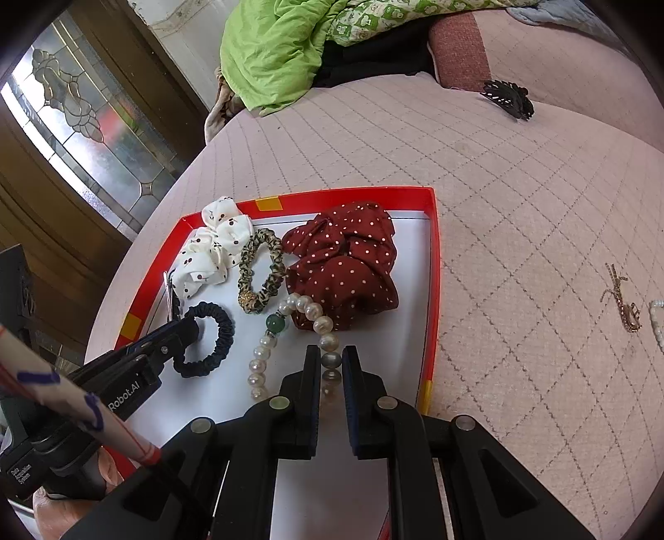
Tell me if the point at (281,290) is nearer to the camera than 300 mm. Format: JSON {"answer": true}
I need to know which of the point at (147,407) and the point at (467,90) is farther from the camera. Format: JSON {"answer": "point at (467,90)"}
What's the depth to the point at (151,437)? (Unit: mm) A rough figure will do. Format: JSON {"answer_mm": 150}
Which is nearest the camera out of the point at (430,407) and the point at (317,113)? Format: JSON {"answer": "point at (430,407)"}
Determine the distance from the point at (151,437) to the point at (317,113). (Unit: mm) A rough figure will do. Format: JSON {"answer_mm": 480}
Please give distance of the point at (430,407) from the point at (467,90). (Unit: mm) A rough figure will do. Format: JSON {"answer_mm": 497}
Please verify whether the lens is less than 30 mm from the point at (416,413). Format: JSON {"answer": false}
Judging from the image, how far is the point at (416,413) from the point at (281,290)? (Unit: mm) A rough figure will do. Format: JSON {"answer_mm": 119}
